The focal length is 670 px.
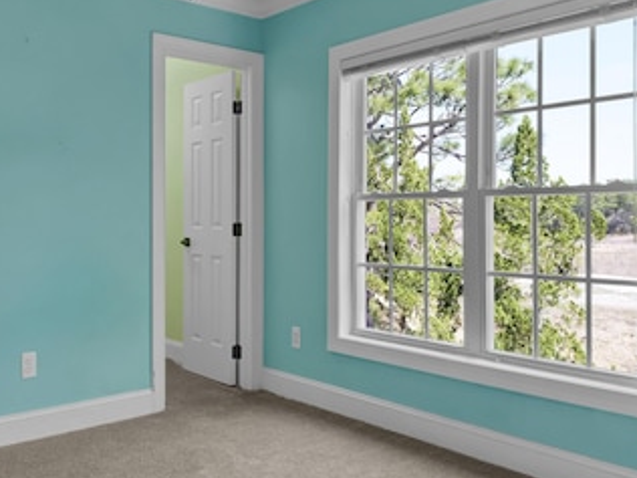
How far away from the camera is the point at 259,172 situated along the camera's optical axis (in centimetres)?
447

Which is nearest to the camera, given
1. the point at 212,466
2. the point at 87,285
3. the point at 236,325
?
the point at 212,466

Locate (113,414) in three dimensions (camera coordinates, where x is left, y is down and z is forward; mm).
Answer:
(1166, 994, 3730)

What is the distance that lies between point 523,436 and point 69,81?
9.52ft

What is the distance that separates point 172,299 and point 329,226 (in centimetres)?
196

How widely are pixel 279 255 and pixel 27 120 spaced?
5.78 ft

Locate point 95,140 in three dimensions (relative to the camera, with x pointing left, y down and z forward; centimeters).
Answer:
(125, -55, 366)

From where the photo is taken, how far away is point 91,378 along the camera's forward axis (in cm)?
367

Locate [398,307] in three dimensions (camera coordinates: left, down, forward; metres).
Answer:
(-0.43, 0.38, 3.79)

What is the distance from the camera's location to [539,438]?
121 inches

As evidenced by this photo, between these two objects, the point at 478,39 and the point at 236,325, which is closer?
the point at 478,39

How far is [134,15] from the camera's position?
3803 millimetres

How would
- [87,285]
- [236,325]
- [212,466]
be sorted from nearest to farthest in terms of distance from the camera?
[212,466] < [87,285] < [236,325]

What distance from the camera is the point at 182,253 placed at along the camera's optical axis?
5.18m

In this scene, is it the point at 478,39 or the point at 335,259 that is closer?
the point at 478,39

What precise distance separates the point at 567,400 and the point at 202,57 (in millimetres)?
2821

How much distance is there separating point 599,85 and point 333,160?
59.7 inches

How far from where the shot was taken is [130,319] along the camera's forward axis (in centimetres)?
382

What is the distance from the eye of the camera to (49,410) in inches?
137

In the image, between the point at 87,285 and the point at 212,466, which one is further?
the point at 87,285

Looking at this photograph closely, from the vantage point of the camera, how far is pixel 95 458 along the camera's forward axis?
3152 millimetres

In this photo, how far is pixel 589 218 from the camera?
298 centimetres

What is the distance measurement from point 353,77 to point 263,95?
2.67ft
